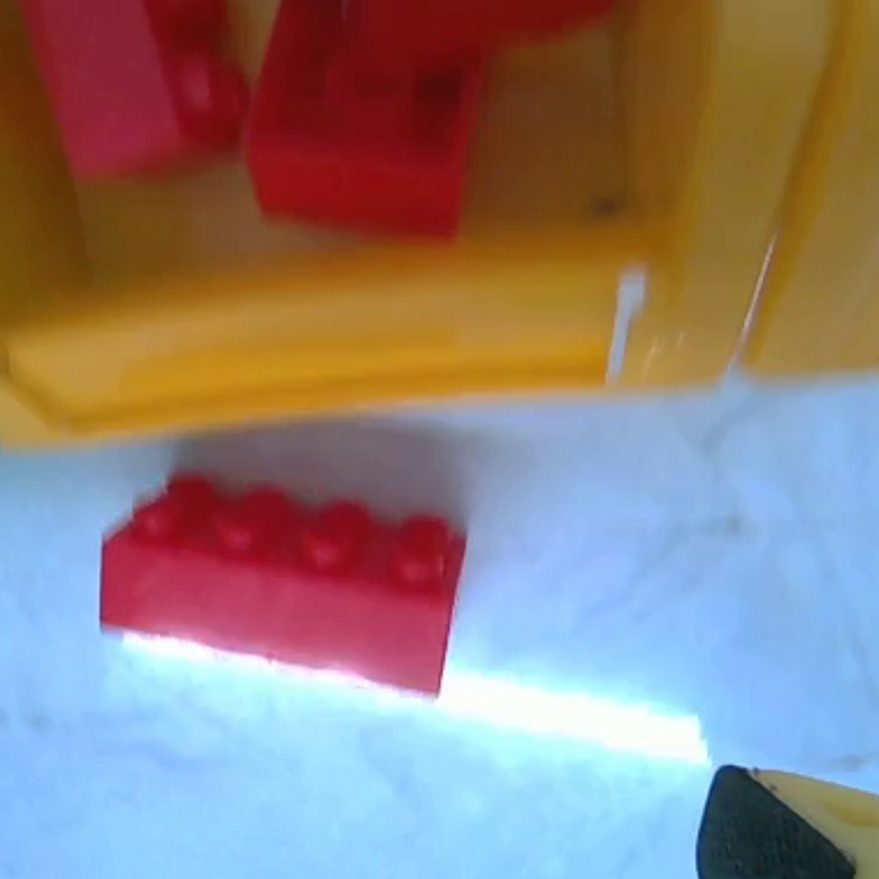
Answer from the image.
**Measure the sideways offset of the loose red brick from the jaws. Answer in a sentence.**
Laterally, the loose red brick lies away from the gripper tips by 0.6 cm to the left.

**Along the viewing direction, how far away is the loose red brick? Answer in a sentence.**
The camera sees the loose red brick at a depth of 15.8 cm.

